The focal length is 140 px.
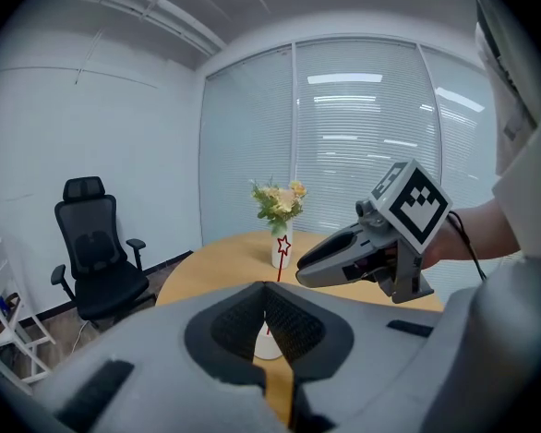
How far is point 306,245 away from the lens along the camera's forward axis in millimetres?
744

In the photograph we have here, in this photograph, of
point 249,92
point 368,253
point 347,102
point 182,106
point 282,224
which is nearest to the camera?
point 368,253

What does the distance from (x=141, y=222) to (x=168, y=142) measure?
36.55 inches

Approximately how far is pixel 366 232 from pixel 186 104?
2.072 m

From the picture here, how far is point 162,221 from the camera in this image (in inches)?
52.64

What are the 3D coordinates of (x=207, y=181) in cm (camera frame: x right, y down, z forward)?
(-70.9, -39.6, 144.8)

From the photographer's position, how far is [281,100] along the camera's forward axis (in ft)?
3.128

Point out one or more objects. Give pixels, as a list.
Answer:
- cup (267, 342)

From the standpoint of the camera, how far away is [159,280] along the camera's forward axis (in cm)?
120.8

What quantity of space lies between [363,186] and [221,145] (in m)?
1.330

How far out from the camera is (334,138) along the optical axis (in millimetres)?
875

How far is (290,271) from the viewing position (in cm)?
49.6

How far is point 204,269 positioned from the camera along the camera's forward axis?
458 mm

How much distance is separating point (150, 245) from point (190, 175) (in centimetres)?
94.1

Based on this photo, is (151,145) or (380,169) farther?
(151,145)

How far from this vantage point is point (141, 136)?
97.8 cm

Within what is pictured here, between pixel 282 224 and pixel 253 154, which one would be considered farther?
pixel 253 154

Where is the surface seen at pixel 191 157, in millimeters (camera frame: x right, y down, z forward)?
(-945, -715, 1453)
